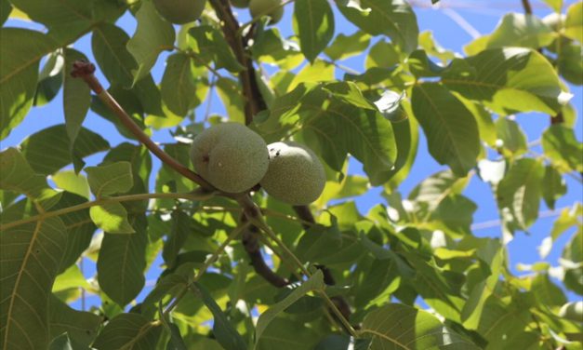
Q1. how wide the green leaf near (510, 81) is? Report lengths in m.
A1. 0.048

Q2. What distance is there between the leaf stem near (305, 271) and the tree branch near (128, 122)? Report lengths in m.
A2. 0.151

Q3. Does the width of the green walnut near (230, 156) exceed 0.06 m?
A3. no

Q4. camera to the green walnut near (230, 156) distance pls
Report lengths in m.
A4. 0.656

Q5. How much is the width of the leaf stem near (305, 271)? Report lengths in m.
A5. 0.003

